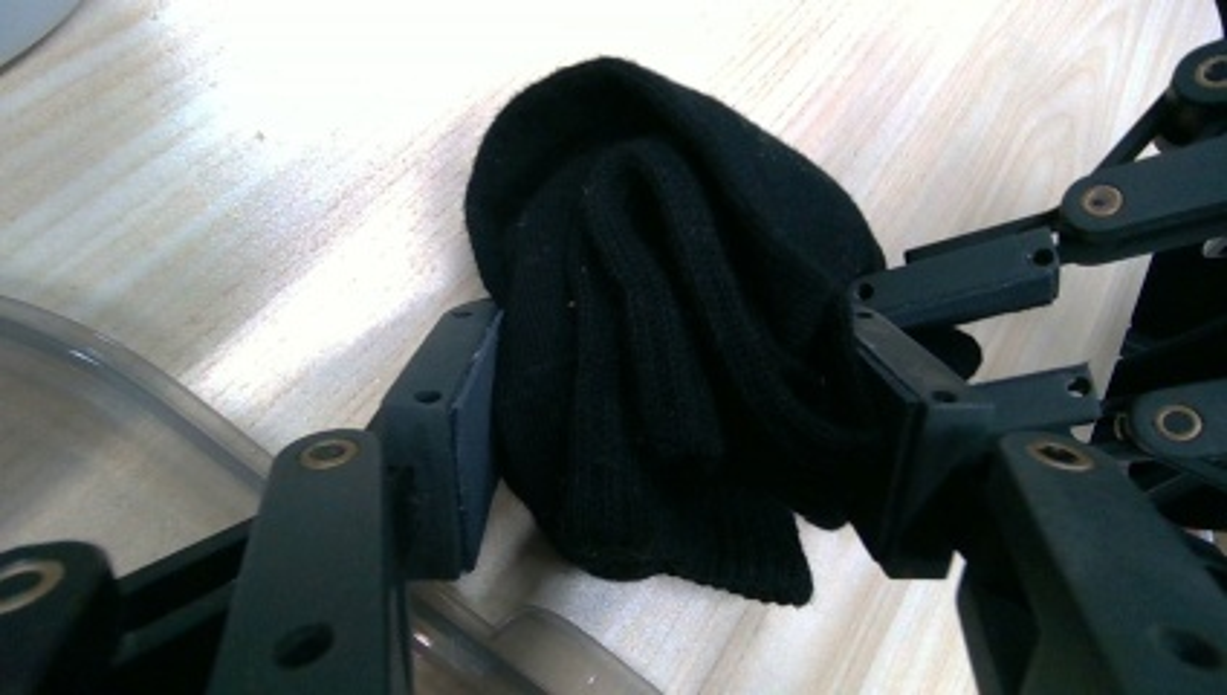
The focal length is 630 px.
> Teleop here, how wide is the black cloth so I can set the jaws in millimetres? Just the number.
48
> Determine the length of the black cloth. [millimetres] Just the number.
70
